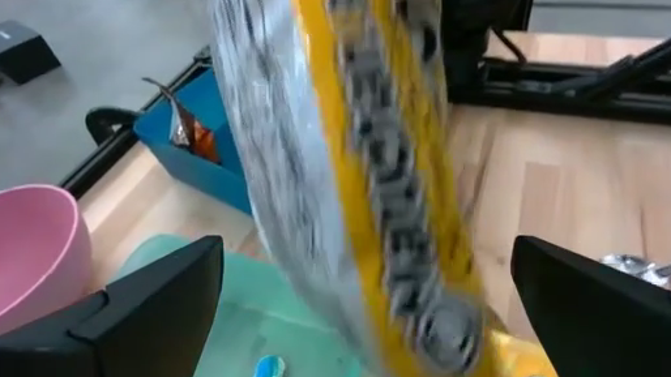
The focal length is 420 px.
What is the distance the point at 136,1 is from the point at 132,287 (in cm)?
402.9

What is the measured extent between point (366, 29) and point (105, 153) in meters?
0.51

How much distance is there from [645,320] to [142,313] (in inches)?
3.22

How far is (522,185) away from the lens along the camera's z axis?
39.9 cm

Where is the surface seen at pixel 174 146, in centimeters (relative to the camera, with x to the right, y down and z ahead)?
(-15.7, -4.1, 40.9)

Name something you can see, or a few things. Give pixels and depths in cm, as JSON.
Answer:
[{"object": "bag", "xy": [354, 163], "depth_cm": 6.7}]

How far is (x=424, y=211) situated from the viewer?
0.228 feet

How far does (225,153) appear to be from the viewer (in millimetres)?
488

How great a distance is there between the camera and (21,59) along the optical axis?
2.60 metres

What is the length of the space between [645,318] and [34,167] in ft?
8.08

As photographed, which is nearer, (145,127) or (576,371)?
(576,371)

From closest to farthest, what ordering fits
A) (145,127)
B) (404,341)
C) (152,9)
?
(404,341) < (145,127) < (152,9)

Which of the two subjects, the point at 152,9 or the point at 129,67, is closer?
the point at 129,67

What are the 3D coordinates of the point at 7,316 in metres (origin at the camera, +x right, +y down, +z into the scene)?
(-0.226, 0.088, 0.288)

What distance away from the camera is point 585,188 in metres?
0.39

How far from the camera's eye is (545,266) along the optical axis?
3.68 inches

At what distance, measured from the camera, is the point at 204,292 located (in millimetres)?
95

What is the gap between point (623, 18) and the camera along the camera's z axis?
2170mm
